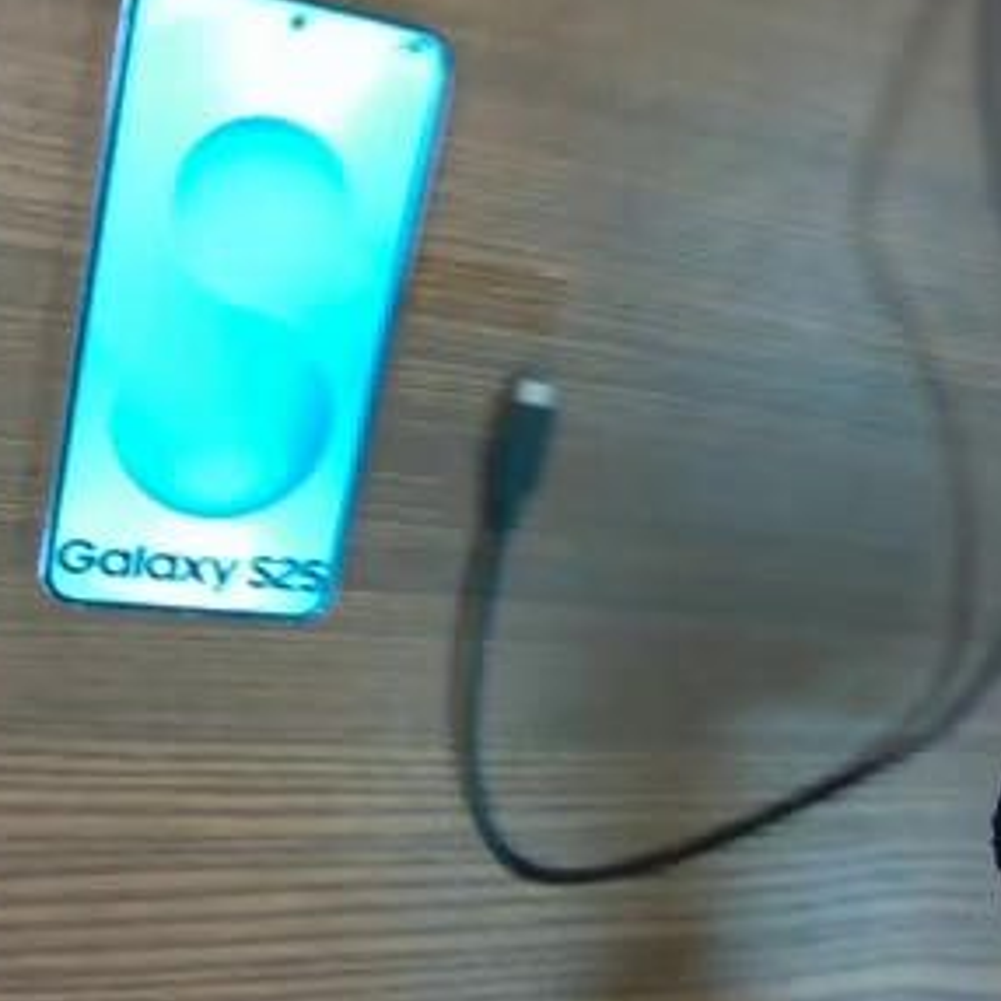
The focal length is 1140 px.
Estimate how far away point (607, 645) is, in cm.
33.0
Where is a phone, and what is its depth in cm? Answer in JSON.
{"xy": [281, 92], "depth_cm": 24.9}
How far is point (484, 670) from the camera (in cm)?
31.9
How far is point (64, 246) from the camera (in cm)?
25.2
